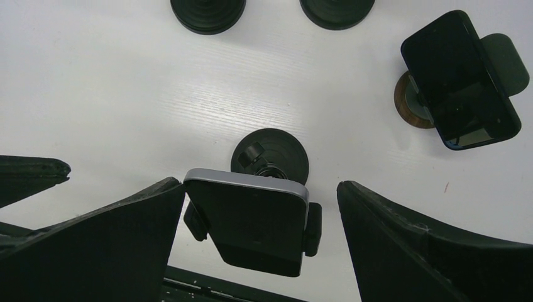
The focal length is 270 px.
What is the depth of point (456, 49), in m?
0.294
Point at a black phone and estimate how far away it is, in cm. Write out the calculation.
Position in the image: (463, 95)
Edges: (428, 25), (487, 144)
Size in pixels = sqrt((487 - 428)^2 + (144 - 25)^2) = 133 px
True size: about 15.0 cm
Depth = focal length * true size / size in pixels = 270 * 15.0 / 133 = 30.5 cm
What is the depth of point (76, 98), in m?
0.410
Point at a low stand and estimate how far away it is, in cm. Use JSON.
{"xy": [500, 48], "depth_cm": 27.3}
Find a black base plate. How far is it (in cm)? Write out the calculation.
Position in the image: (208, 16)
Edges: (177, 17), (239, 17)
Size in pixels = 239 - 177 = 62 px
True size: about 9.1 cm
Depth = focal length * true size / size in pixels = 270 * 9.1 / 62 = 39.6 cm
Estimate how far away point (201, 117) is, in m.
0.406
